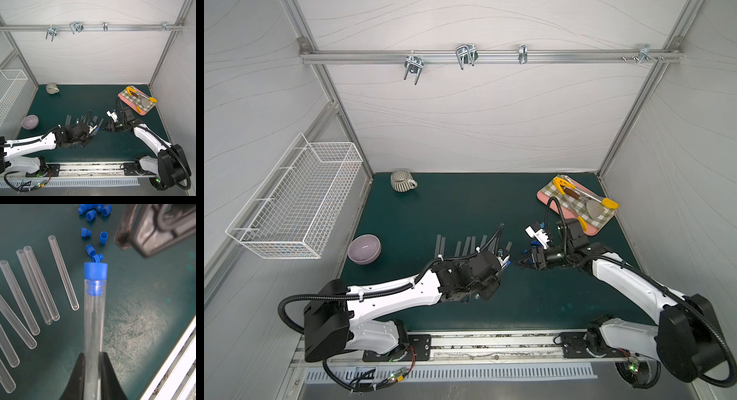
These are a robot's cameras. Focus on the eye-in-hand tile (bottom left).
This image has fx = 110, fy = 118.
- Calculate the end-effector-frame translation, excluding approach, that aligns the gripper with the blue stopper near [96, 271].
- 0.002 meters to the right and 0.071 meters up in the end effector's frame.
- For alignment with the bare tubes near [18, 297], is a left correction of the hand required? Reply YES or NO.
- YES
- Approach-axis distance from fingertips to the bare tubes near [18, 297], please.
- 0.125 meters forward.
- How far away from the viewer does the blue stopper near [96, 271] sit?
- It's 0.073 meters away.
